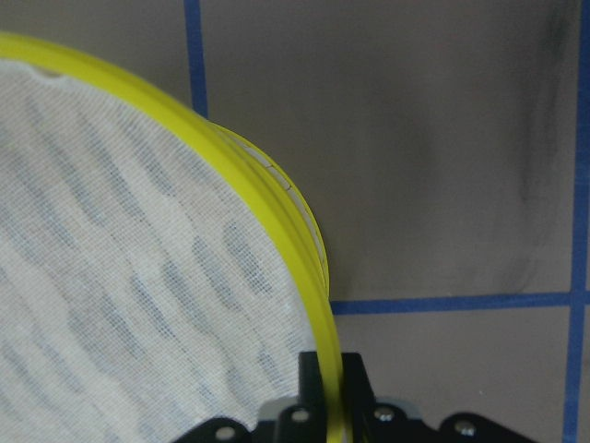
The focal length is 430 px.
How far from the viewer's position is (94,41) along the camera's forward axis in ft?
0.895

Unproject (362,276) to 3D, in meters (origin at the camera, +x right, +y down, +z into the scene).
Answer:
(0.042, 0.039, 0.288)

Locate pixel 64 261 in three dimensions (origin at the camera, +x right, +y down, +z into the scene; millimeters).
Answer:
(-111, 20, 200)

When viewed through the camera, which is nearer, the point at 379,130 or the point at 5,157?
the point at 5,157

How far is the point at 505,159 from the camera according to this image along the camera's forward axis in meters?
0.271

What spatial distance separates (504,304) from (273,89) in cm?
20.9

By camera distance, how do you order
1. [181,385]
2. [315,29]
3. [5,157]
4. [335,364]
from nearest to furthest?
[335,364] → [5,157] → [181,385] → [315,29]

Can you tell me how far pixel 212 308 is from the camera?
0.197m

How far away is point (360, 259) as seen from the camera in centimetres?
28.6

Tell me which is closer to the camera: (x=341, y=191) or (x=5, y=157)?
(x=5, y=157)

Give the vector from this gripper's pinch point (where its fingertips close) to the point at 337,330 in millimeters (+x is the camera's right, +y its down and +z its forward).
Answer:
(15, 18, 135)

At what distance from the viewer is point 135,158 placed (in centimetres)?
18.0

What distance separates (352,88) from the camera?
269 mm

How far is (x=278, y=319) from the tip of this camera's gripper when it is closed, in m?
0.037

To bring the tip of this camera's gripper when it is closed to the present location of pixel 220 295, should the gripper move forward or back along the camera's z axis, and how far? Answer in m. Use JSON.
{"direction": "forward", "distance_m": 0.035}

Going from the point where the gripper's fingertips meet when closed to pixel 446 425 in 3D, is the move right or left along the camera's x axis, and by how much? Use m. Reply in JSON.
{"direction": "right", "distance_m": 0.026}

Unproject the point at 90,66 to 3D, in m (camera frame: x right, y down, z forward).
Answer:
(-0.065, -0.047, 0.132)

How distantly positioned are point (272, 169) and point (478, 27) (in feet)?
0.503

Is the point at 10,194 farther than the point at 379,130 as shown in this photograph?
No

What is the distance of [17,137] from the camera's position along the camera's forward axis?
0.580 feet

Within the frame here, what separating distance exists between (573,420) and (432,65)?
0.862 ft

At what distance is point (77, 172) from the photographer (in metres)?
0.185

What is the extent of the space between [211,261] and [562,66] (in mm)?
241

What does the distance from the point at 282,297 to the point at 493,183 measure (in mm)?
170

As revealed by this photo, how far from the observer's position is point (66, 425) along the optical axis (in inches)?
8.34

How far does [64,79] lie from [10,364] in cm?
14.6

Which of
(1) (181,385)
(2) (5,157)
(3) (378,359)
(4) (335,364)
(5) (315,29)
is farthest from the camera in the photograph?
(3) (378,359)
